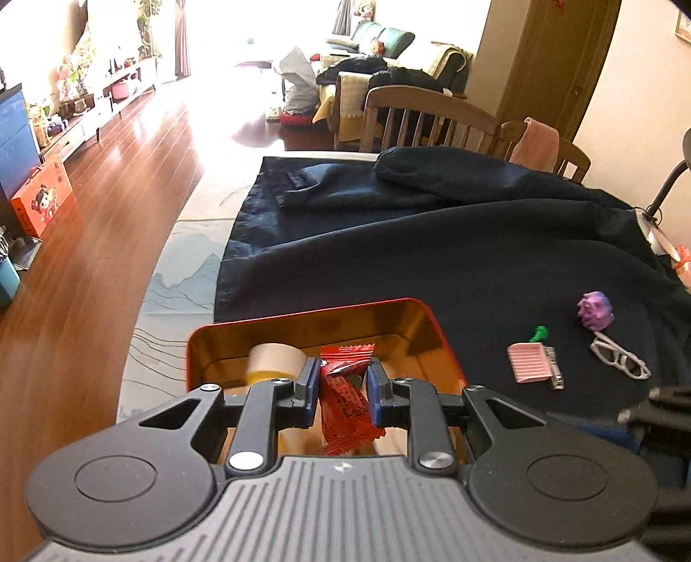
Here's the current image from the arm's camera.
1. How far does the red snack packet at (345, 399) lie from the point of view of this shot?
Approx. 5.5 inches.
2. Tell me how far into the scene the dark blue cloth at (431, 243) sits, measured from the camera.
Approx. 14.4 inches.
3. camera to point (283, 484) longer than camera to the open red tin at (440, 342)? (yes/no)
No.
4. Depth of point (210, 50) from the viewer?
Approx. 125.2 inches.
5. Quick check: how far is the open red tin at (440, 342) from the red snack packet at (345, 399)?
Approx. 4.6 inches.
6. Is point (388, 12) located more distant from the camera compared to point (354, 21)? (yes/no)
No.
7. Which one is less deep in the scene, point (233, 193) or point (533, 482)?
Point (533, 482).
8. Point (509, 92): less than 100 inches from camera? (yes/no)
Yes.
